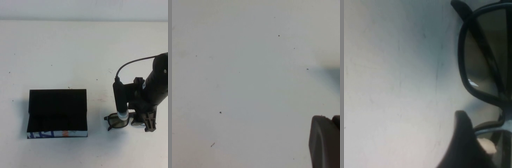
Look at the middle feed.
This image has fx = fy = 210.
Q1. What's the depth to the bare table @ x=223, y=76? [millimetres] Just the number.
A1. 282

Q2. distance camera the spot at x=190, y=26
[millimetres] Just the number.
A2. 337

Q3. Work out how far the spot at x=241, y=89 is from the camera's viewpoint. [millimetres] Just the number.
A3. 271

Q4. Can you see whether the spot at x=296, y=130 or the spot at x=269, y=18 is farther from the camera?
A4. spot at x=269, y=18

Q5. Would you say the spot at x=326, y=44 is behind the spot at x=314, y=96, depth-wise, from the camera's view? Return a boolean.
A5. true

Q6. Compute the depth of the spot at x=244, y=75 in camera coordinates. [millimetres] Just the number.
A6. 283

